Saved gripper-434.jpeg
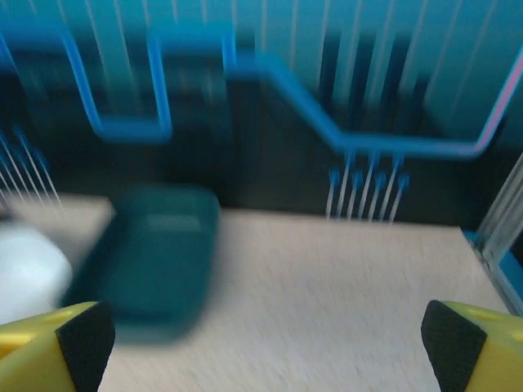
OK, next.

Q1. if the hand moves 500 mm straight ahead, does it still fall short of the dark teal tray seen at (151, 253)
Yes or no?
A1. No.

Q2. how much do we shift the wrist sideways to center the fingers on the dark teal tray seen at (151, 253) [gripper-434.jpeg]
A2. Left: 172 mm.

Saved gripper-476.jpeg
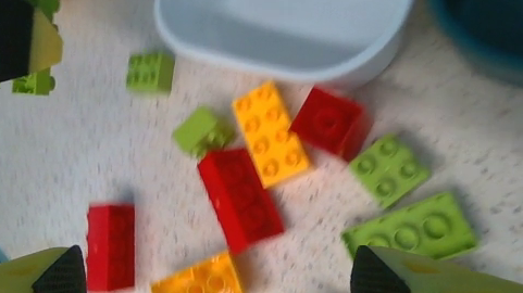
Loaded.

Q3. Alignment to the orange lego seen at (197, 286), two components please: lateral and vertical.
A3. Left: 11 mm, down: 150 mm.

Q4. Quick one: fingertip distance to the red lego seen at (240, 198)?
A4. 175 mm.

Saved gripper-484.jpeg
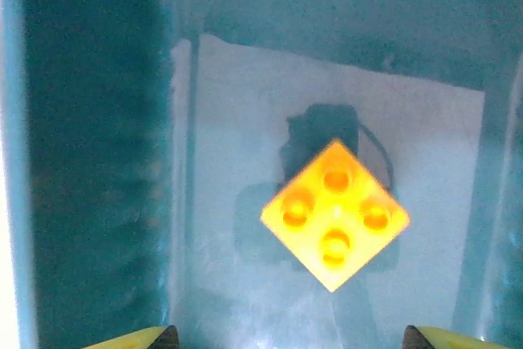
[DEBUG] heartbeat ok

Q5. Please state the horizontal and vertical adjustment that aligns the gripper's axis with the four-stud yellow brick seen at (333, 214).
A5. Right: 13 mm, up: 18 mm.

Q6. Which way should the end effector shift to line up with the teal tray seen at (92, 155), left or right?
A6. Left.

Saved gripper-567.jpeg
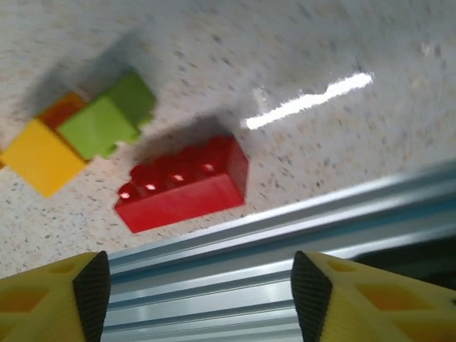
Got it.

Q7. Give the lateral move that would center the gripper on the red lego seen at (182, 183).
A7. Left: 7 mm.

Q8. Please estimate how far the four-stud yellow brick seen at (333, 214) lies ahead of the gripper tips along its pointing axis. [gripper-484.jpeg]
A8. 33 mm.

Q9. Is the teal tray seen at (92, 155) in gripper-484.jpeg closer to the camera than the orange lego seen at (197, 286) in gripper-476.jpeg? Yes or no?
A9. Yes.

